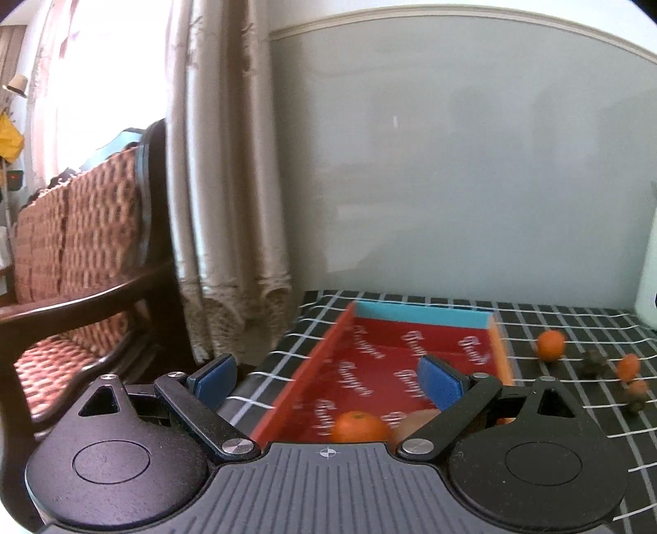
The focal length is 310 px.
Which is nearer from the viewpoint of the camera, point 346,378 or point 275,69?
point 346,378

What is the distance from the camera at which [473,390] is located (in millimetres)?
85

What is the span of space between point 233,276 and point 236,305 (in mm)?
53

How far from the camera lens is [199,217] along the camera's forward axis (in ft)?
1.522

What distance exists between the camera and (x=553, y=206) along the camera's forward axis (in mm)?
410

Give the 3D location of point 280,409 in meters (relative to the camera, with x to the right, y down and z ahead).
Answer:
(-0.034, 0.085, 0.197)

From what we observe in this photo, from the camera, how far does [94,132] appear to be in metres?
0.865

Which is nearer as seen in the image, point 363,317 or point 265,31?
point 363,317

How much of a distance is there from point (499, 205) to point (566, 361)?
27.9 cm

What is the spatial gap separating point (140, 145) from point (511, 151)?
28.19 inches

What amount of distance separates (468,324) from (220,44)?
589 millimetres

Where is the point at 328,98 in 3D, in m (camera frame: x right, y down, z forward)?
(-0.002, -0.343, 0.490)

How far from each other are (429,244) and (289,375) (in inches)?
13.16

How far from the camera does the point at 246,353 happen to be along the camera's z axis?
586 millimetres

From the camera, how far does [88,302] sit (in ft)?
1.219

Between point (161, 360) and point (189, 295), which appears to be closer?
point (189, 295)

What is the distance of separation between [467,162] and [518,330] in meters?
0.281

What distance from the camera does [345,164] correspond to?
520 mm

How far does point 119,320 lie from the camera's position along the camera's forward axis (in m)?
0.551

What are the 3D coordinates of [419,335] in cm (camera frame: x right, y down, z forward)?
(10.4, 5.8, 34.5)

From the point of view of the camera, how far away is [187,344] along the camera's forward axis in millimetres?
594

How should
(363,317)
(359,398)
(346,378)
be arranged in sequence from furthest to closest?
(363,317)
(346,378)
(359,398)

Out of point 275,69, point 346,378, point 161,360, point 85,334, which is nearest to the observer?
point 346,378
